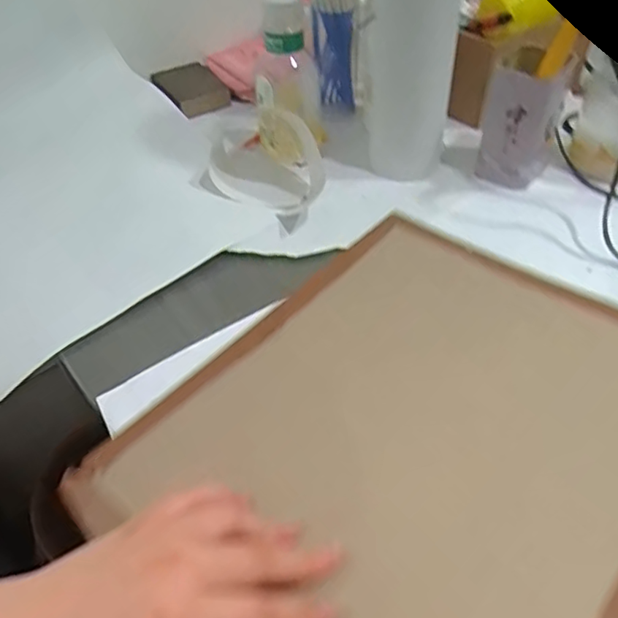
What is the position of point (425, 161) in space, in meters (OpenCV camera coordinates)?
(0.122, -0.154, 0.603)

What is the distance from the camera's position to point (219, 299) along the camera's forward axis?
517 mm

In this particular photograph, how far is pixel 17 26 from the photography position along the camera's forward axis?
0.55 metres

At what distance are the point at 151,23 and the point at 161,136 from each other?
16.4cm

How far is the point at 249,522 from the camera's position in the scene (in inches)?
12.30

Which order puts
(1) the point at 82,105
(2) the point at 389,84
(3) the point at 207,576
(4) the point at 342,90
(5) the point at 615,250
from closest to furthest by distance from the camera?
(3) the point at 207,576
(5) the point at 615,250
(2) the point at 389,84
(1) the point at 82,105
(4) the point at 342,90

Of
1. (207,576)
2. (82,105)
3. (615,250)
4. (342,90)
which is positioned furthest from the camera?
(342,90)

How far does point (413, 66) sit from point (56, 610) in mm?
505

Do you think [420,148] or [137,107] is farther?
[137,107]

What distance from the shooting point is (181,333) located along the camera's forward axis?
0.51 metres

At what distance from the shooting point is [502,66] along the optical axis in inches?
21.08

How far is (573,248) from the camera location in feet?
1.68

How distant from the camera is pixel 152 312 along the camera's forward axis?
0.50 metres

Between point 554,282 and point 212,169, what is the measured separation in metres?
0.35

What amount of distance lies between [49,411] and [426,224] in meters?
0.68

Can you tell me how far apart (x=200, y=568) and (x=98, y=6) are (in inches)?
24.53

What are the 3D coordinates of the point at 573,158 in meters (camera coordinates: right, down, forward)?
(0.282, -0.161, 0.612)

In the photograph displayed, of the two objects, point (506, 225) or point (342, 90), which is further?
point (342, 90)

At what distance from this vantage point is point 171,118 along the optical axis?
709mm

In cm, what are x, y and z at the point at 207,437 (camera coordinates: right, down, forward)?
(-6.6, 8.3, 37.3)

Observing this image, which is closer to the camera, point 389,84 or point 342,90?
point 389,84

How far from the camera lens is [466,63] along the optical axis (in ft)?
2.05

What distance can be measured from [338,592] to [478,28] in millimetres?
596
